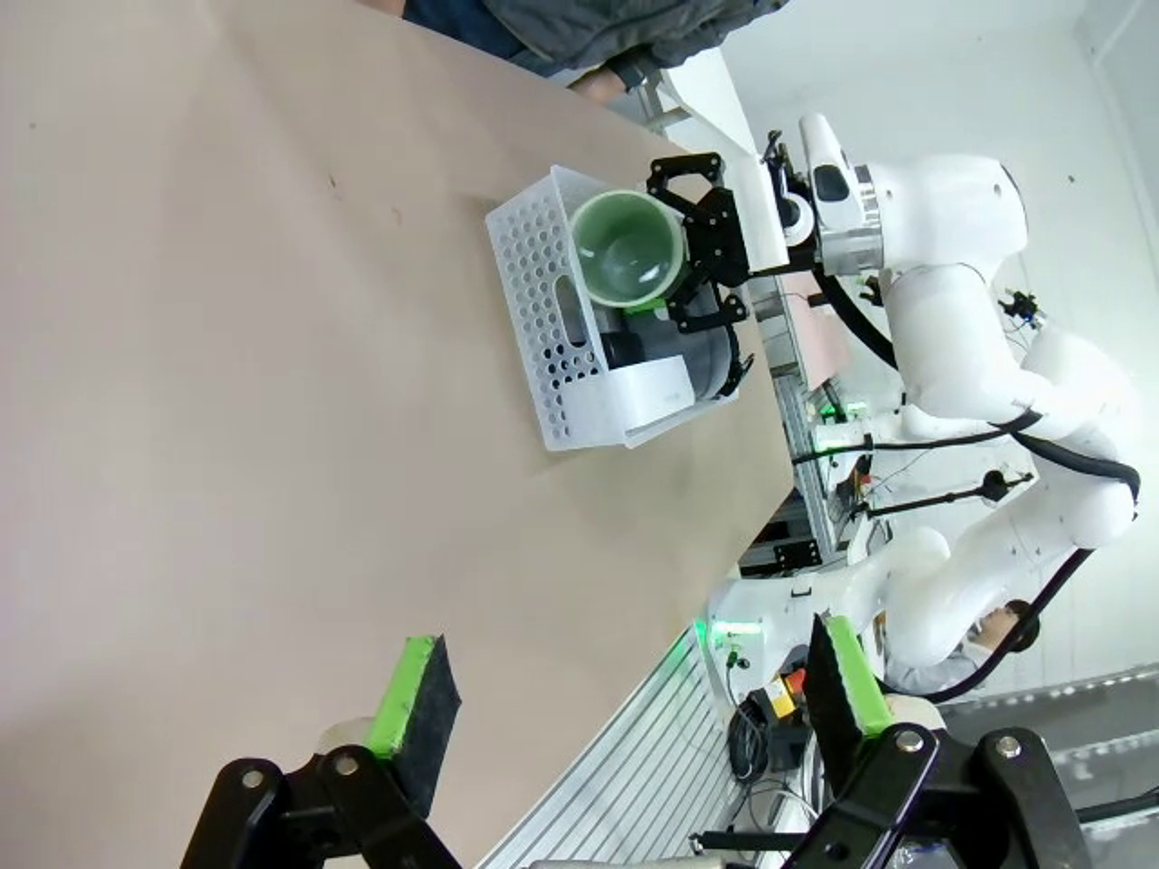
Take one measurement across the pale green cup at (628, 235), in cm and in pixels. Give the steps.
Real span ≈ 9.0 cm
Opposite edges: (616, 191), (646, 301)
Span in pixels = √((646 − 616)² + (301 − 191)²) = 114 px
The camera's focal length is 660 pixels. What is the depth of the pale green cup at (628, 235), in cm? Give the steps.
Distance = focal length × real span ÷ span in pixels = 660 × 9.0 ÷ 114 = 52.1 cm
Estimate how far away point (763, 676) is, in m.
0.992
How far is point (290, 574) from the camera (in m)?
0.301
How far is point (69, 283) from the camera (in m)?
0.220
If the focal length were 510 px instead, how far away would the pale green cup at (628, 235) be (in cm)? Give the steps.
Distance = focal length × real span ÷ span in pixels = 510 × 9.0 ÷ 114 = 40.3 cm
